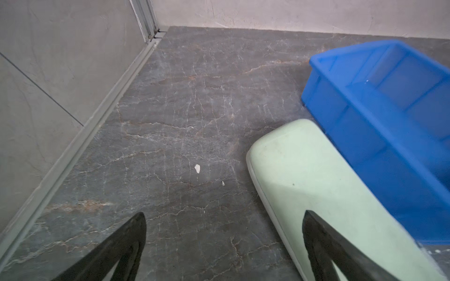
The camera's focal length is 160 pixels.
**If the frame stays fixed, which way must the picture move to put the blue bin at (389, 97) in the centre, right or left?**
Left

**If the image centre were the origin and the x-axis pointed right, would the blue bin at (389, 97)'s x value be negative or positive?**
Positive

